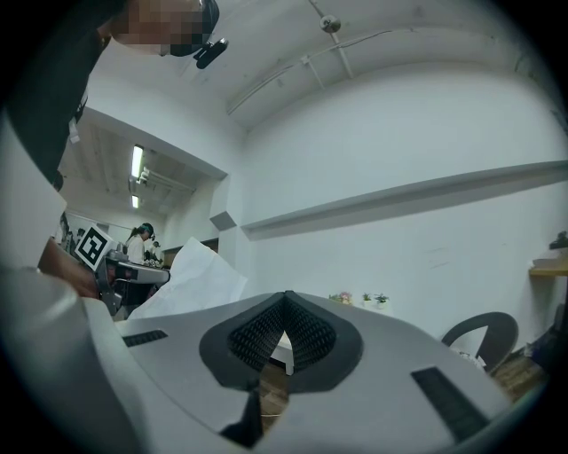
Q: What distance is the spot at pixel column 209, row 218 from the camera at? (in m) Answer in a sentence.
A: In camera coordinates, the spot at pixel column 209, row 218 has a depth of 1.541 meters.
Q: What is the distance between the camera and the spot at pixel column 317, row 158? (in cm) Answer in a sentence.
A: The spot at pixel column 317, row 158 is at a depth of 106.0 centimeters.
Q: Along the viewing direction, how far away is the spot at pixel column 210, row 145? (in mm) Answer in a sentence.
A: The distance between the lens and the spot at pixel column 210, row 145 is 1353 millimeters.
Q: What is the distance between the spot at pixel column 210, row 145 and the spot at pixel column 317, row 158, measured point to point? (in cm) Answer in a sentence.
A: The estimated distance from the spot at pixel column 317, row 158 to the spot at pixel column 210, row 145 is 126.5 centimeters.
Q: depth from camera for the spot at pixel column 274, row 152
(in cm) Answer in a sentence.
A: The z-distance from the camera to the spot at pixel column 274, row 152 is 138.8 centimeters.
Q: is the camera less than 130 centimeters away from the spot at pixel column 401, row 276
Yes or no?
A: Yes.
